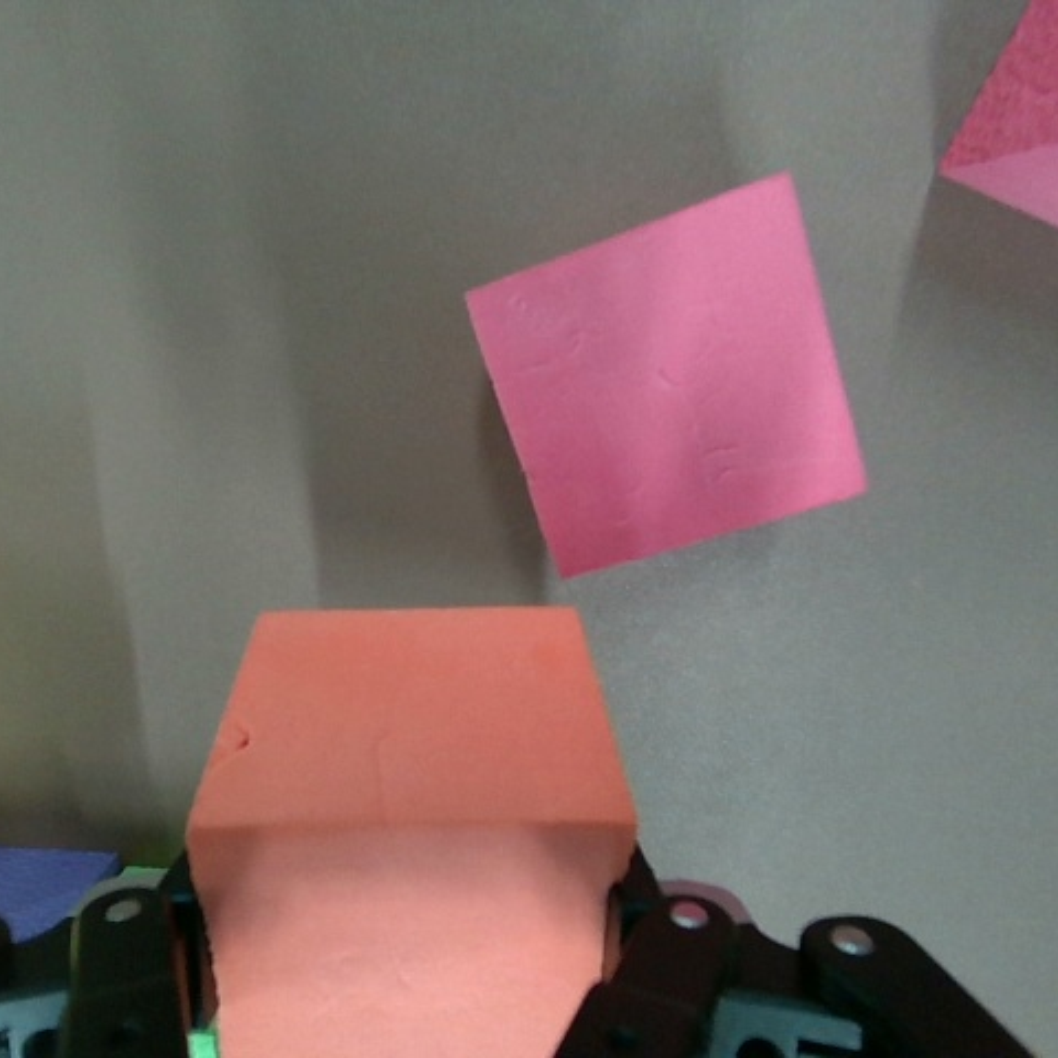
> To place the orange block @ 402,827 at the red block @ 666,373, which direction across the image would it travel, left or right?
right
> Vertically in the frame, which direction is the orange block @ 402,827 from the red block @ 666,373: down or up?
down
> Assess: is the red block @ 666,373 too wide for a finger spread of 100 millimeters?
no
